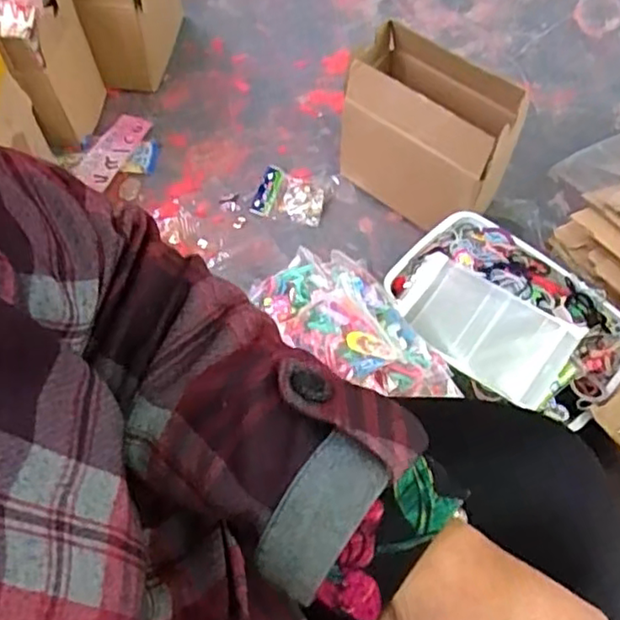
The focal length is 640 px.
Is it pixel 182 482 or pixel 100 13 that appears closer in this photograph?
pixel 182 482

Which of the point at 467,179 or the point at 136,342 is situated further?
the point at 467,179

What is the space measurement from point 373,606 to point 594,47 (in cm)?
122.0

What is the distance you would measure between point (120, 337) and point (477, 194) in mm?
670

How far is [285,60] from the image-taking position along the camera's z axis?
3.832 feet

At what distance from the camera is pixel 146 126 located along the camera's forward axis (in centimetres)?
109.6

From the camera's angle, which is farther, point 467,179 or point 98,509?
point 467,179

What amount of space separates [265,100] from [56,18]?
350mm

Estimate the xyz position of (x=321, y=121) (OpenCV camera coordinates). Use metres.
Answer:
(0.019, -0.321, 1.097)

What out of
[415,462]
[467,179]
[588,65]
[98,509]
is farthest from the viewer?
[588,65]

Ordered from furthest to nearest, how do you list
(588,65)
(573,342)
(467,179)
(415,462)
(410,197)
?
1. (588,65)
2. (410,197)
3. (467,179)
4. (573,342)
5. (415,462)

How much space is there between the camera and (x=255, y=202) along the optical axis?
3.292 feet

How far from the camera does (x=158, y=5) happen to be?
43.29 inches

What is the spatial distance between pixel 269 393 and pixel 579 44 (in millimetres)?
1169

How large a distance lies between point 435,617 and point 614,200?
852mm

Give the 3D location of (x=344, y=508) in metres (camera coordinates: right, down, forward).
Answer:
(0.013, 0.074, 0.241)

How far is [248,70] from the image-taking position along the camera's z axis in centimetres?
118.4

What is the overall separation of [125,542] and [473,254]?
658 millimetres

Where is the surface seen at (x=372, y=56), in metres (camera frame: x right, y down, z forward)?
(0.089, -0.359, 0.913)

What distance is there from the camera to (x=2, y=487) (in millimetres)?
200

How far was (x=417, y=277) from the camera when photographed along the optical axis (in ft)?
2.663

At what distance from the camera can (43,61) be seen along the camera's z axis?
946 millimetres

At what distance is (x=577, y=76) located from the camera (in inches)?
44.98
